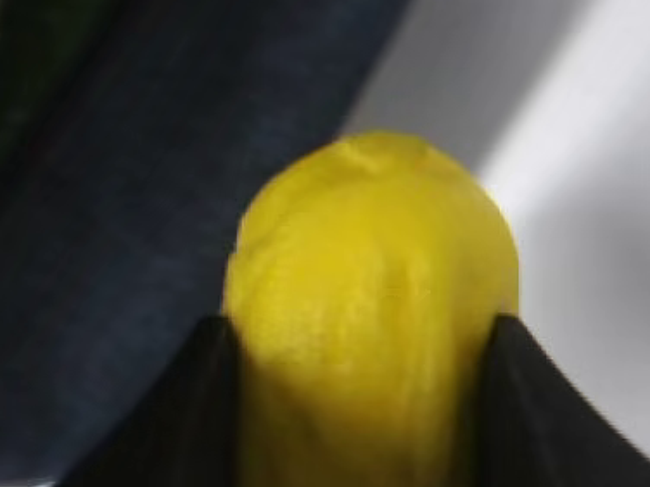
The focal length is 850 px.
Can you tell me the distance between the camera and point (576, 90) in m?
0.210

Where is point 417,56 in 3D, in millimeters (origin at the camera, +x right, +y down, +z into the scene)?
(25, -52, 230)

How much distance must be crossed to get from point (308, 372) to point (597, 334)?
127 mm

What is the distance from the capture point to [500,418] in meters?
0.094

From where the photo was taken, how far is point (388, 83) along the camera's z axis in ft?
0.768

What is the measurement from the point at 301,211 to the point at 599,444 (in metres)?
0.048

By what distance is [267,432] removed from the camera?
10.5cm

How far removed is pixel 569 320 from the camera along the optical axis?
21.2 centimetres

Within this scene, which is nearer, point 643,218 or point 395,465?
point 395,465

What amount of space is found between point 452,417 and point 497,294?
0.021m

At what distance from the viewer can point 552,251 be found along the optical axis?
214 mm

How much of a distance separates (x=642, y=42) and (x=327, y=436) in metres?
0.144

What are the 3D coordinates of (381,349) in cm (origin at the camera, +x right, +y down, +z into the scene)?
(0.7, 1.3, 10.1)

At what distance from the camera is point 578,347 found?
21.1cm

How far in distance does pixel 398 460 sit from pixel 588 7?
0.147 m

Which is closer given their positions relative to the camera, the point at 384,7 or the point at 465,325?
the point at 465,325

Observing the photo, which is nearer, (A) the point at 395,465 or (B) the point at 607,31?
(A) the point at 395,465

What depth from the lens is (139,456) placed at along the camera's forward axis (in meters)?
0.084

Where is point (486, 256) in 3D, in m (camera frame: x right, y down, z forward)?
(0.022, 0.002, 0.117)

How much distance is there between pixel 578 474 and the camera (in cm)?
7.9

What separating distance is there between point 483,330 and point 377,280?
0.68 inches
